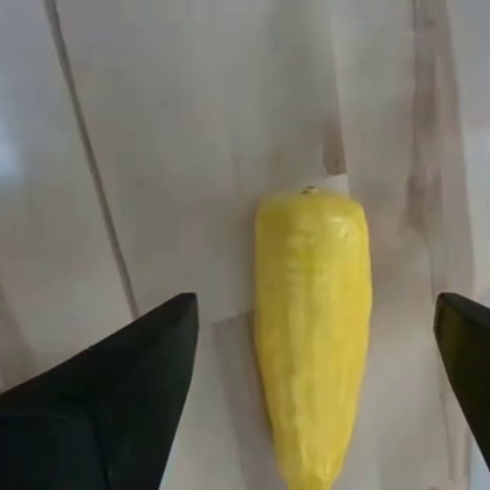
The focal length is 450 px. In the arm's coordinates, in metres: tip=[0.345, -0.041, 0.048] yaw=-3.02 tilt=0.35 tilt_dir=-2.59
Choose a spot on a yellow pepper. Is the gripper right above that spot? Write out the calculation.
Yellow pepper: at (311, 327)
Spot straight below the gripper: (292, 283)
Gap right in the image ≈ 0.006 m
Gap up in the image ≈ -0.016 m
Image right, in the arm's axes = (cos(yaw), sin(yaw)) = (cos(-3.02), sin(-3.02)) = (-0.993, -0.121)
Image up, in the arm's axes = (-sin(yaw), cos(yaw)) = (0.121, -0.993)
Move = gap right * image right + gap up * image up = 0.006 * (-0.993, -0.121) + (-0.016) * (0.121, -0.993) = (-0.008, 0.015) m
Target = tip + move = (0.345, -0.041) + (-0.008, 0.015) = (0.337, -0.026) m
Length of the move = sqrt((-0.008)^2 + 0.015^2) = 0.017 m
Lined up (within 0.02 m)? 0.017 < 0.02, so yes
